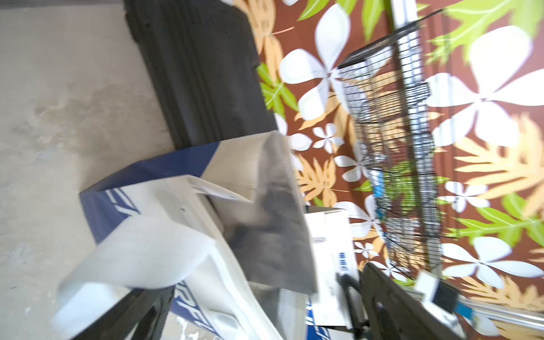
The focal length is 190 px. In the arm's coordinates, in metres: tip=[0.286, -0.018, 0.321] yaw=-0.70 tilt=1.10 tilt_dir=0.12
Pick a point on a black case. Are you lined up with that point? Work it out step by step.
Black case: pixel (193, 37)
Where the gripper would land if lowered vertically: (100, 237)
Gap right in the picture ≈ 0.061 m
Gap up in the picture ≈ 0.323 m
Picture right, in the arm's axes = (cos(yaw), sin(yaw)) = (cos(-0.70), sin(-0.70)) = (0.765, -0.644)
Picture up, in the arm's axes = (-sin(yaw), cos(yaw)) = (0.644, 0.765)
Move = gap right × picture right + gap up × picture up = 0.061 × (0.765, -0.644) + 0.323 × (0.644, 0.765) = (0.255, 0.208) m
Target = tip + move = (0.286, -0.018) + (0.255, 0.208) = (0.541, 0.190) m
Length of the move = √(0.255² + 0.208²) = 0.329 m
Lined up (within 0.02 m)? 0.329 ≥ 0.02, so no
